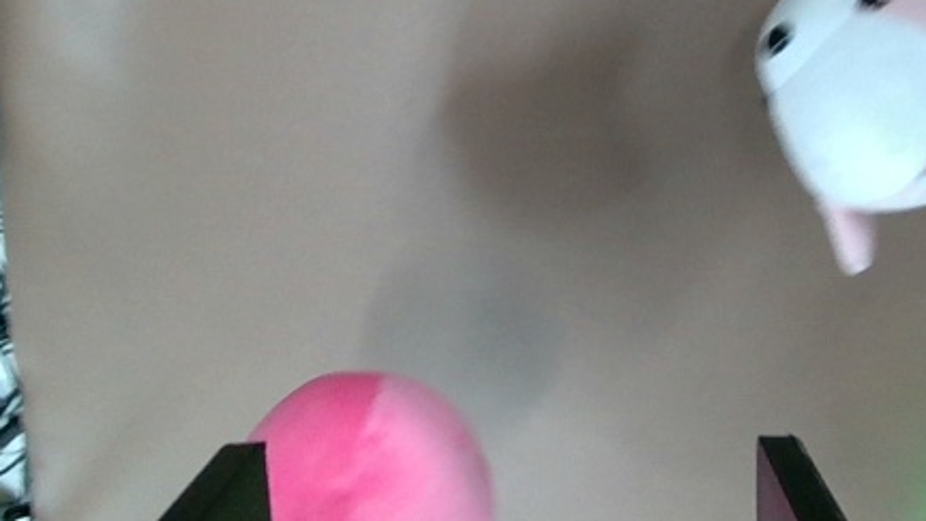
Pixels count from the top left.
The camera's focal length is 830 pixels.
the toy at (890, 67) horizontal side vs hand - Right
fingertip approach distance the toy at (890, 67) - 17 centimetres
